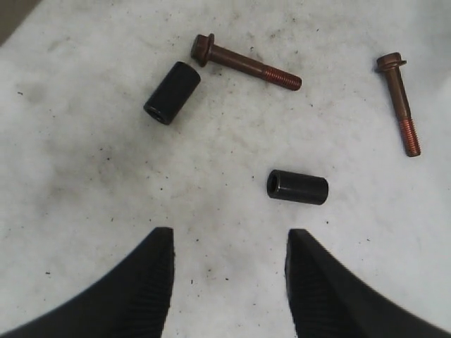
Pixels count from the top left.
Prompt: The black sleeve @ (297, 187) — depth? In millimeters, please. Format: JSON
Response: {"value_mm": 205}

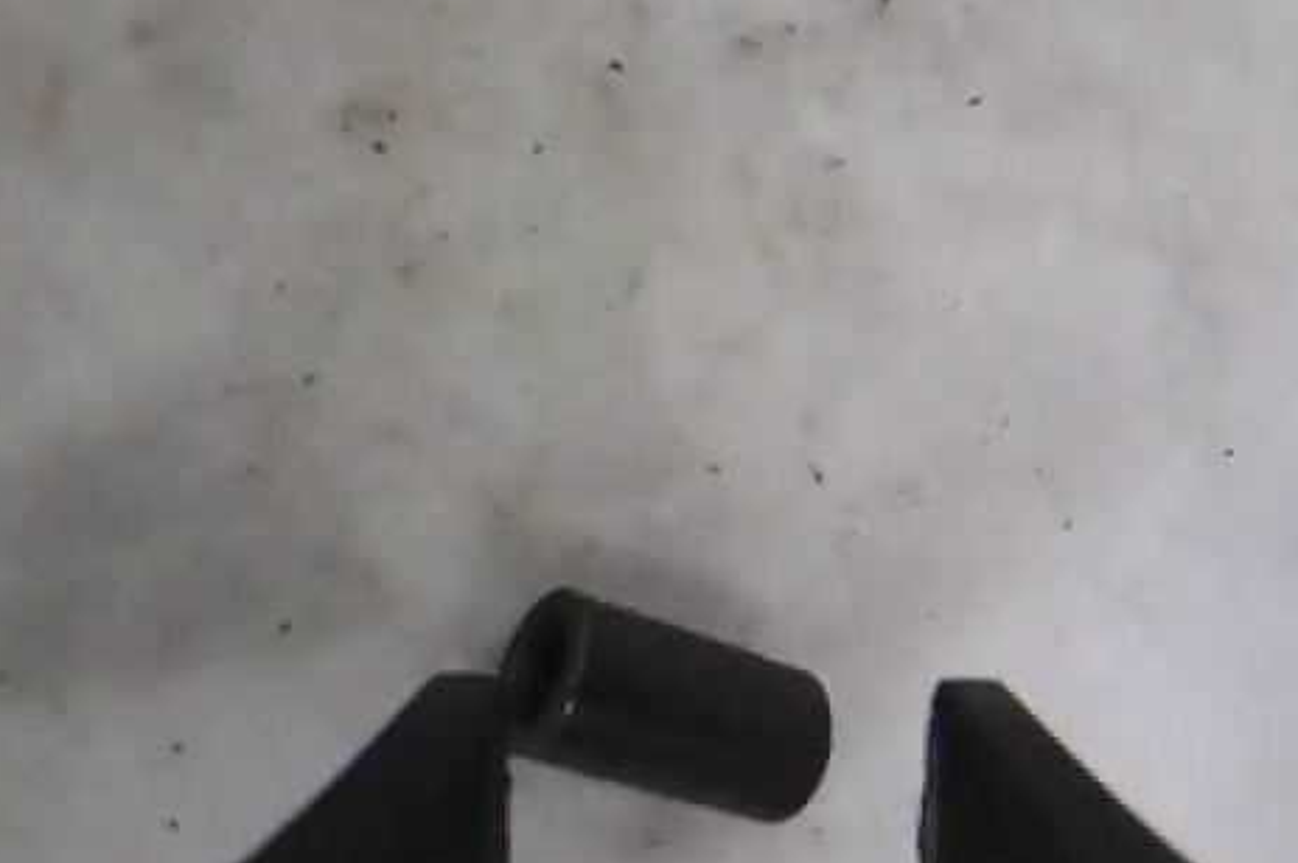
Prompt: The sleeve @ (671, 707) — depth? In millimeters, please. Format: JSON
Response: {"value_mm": 144}

